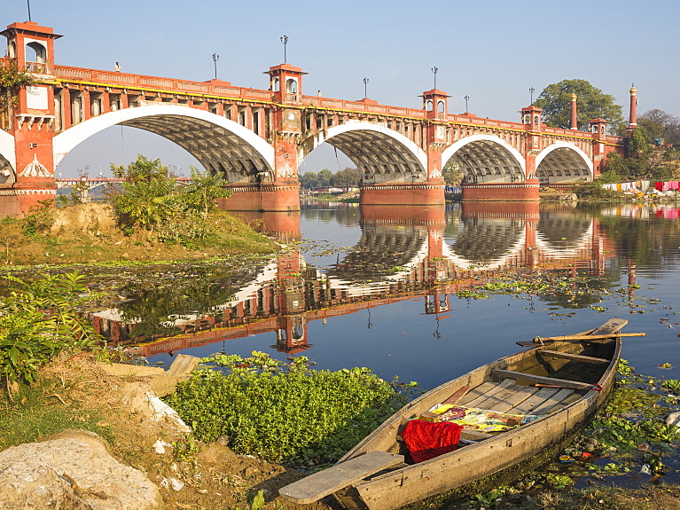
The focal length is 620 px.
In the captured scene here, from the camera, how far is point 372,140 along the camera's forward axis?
63.1 meters

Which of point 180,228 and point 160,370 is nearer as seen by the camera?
point 160,370

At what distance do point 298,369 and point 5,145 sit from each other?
1176 inches

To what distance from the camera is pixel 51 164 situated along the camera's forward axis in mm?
35772

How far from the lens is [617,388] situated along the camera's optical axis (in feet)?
32.8

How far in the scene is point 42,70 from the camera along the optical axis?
3518 cm

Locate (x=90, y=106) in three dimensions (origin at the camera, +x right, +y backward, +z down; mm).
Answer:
(-14926, -38345, -8916)

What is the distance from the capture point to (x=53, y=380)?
25.0ft

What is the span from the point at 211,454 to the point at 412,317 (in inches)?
353

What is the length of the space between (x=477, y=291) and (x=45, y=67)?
28567 mm

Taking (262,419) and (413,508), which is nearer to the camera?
(413,508)

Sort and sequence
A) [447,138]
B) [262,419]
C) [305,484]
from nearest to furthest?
[305,484] → [262,419] → [447,138]

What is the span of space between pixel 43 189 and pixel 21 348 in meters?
30.5

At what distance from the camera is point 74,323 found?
862 cm

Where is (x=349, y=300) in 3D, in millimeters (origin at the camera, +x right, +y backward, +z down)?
(286, -17627, 1271)

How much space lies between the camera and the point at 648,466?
727cm

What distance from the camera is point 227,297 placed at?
697 inches

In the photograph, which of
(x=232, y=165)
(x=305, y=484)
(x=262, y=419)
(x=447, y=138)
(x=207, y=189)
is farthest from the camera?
(x=447, y=138)

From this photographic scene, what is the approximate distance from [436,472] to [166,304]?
11967mm

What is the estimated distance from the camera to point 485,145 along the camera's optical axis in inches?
2960

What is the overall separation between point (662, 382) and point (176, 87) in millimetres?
39063

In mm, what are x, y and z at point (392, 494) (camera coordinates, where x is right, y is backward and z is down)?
(498, -5919, 2260)

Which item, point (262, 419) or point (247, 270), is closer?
point (262, 419)
